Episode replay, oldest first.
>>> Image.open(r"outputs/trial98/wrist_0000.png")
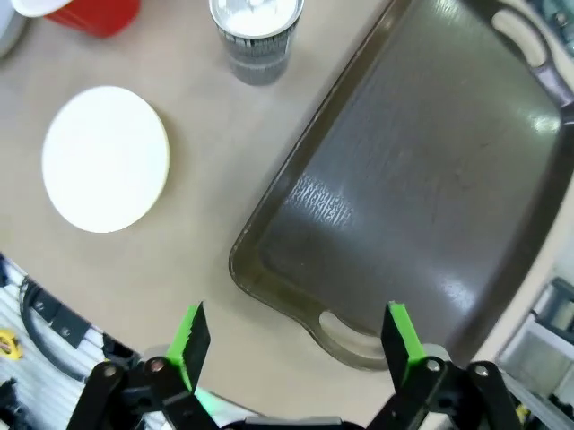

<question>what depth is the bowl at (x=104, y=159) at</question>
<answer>8.5 inches</answer>
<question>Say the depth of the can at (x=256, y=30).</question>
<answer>5.9 inches</answer>
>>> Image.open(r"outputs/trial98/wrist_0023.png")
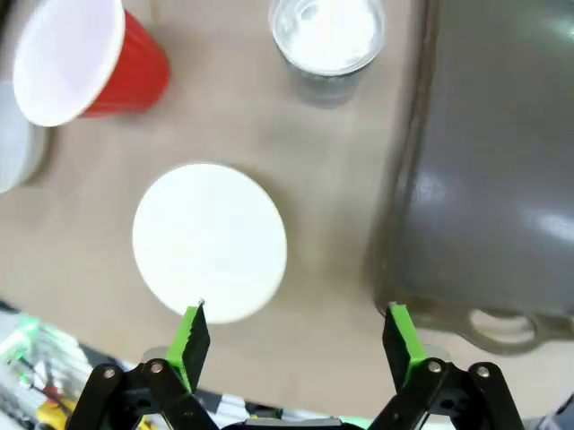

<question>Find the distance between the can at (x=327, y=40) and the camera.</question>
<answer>5.1 inches</answer>
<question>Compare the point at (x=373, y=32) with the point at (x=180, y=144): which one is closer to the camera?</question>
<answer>The point at (x=373, y=32)</answer>
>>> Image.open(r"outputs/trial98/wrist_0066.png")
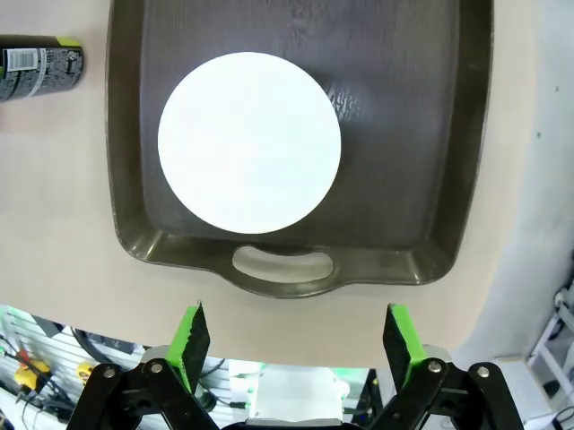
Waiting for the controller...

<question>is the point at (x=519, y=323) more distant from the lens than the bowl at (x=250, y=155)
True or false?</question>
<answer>True</answer>
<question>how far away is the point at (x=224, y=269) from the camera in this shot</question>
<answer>10.4 inches</answer>
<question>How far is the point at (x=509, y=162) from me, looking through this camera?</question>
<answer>9.5 inches</answer>
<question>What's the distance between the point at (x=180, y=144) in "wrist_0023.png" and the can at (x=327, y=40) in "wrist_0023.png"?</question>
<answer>6.6 inches</answer>
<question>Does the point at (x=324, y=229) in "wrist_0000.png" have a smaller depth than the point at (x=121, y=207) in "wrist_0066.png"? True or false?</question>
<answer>False</answer>
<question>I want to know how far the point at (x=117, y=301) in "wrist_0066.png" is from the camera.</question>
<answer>12.4 inches</answer>
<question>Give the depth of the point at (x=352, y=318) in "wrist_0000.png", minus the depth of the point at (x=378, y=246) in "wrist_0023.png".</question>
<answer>1.8 inches</answer>
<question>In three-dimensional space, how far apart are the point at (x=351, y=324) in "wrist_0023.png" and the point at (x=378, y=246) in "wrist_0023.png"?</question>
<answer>2.9 inches</answer>
